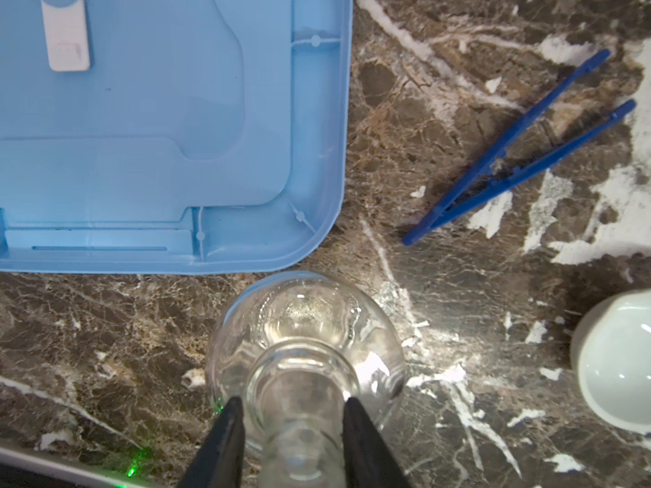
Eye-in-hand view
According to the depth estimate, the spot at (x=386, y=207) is 15cm from the camera.
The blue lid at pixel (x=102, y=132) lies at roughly 13cm from the camera.
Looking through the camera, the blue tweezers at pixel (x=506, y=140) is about 14cm away.
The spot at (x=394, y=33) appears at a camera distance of 14cm.
